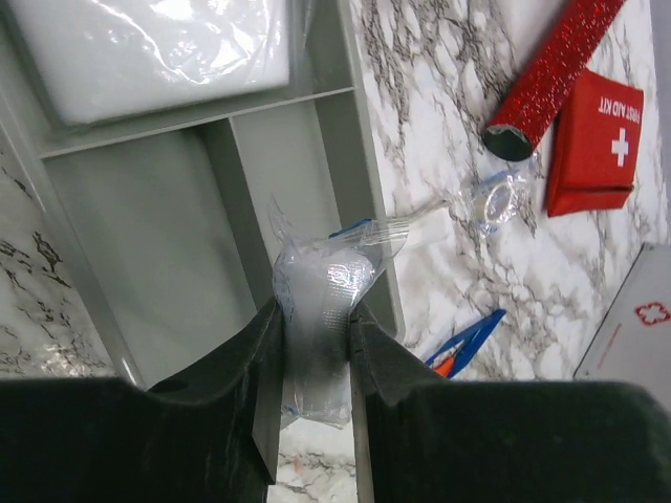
Q: Is the spot at (460, 80) nearer the camera than the spot at (265, 454) is? (yes/no)
A: no
Q: I'd like to know the distance between the spot at (116, 61) and the spot at (602, 375). Report lengths in m.
A: ~0.58 meters
Q: Looking at this photo, what's the depth of the spot at (190, 312), in m?
A: ~0.20 meters
Q: The spot at (602, 375) or the spot at (261, 298), which one's closer?
A: the spot at (261, 298)
Q: The spot at (116, 61) vs the spot at (164, 113): is the first one nearer the camera? (yes/no)
A: yes
Q: I'm wondering how far the spot at (190, 312) is from the spot at (265, 454). Report lengths in m.
A: ~0.12 meters
